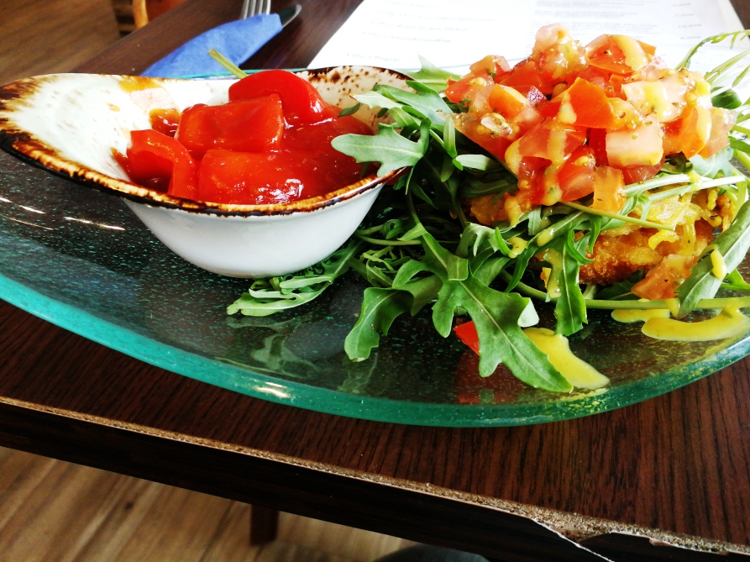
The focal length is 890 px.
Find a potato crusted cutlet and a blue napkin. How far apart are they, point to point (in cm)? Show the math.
Potato crusted cutlet: at (631, 238), depth ≈ 28.0 cm
Blue napkin: at (222, 42), depth ≈ 43.2 cm
Offset across the image ≈ 18.9 cm
Depth offset = 43.2 - 28.0 = 15.2 cm
Distance = √(offset across the image² + depth offset²) = √(18.9² + 15.2²) = 24.3 cm
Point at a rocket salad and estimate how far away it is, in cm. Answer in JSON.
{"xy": [560, 197], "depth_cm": 26.3}
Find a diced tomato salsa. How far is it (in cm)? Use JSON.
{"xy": [584, 118], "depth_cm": 26.2}
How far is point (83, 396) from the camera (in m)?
0.251
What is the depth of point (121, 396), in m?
0.252
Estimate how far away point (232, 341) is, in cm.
25.3
